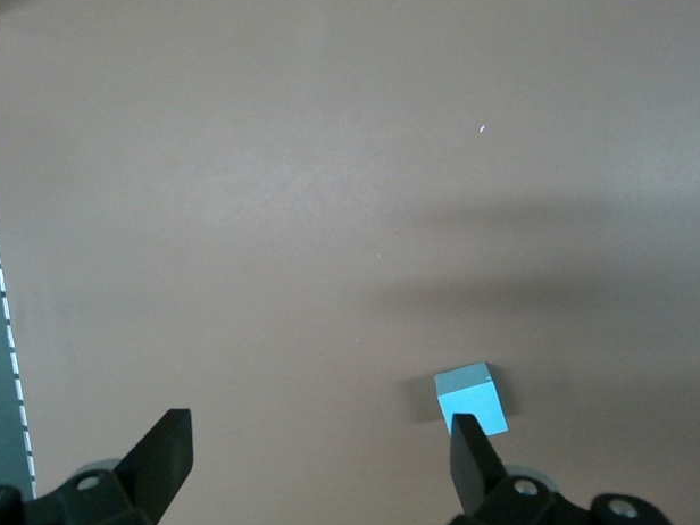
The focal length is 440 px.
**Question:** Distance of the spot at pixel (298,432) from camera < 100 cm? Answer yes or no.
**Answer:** Yes.

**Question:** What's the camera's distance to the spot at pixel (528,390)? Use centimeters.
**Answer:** 52.1 cm.

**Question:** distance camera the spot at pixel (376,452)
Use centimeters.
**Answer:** 55.9 cm.

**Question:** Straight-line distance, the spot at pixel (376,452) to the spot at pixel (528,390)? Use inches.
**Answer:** 8.1 in.

